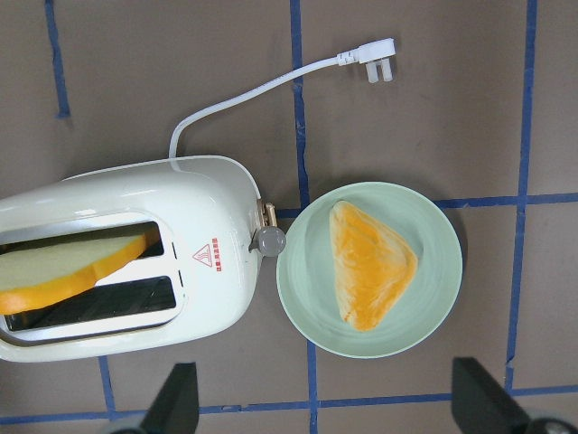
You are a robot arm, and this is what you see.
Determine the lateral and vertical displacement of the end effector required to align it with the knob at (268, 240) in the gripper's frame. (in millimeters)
left by 30 and up by 26
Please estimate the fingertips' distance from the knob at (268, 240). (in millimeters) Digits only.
171
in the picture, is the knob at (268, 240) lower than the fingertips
no
